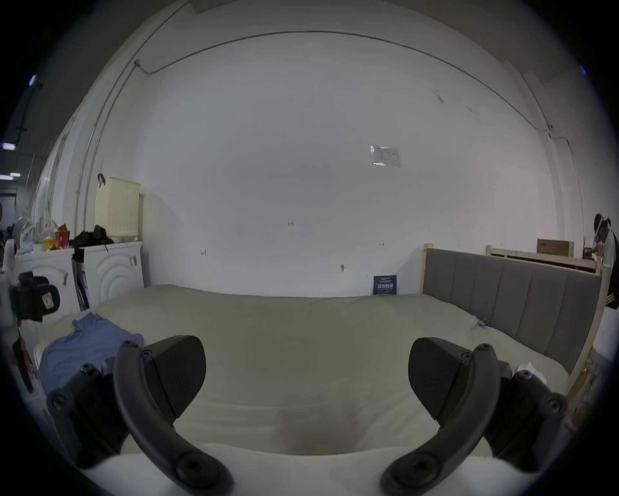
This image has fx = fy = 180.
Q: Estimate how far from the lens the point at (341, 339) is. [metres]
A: 0.622 m
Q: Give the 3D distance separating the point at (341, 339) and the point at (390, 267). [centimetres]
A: 74.0 cm
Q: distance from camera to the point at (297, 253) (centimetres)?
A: 117.6 cm
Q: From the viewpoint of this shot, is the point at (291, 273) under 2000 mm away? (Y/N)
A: Y
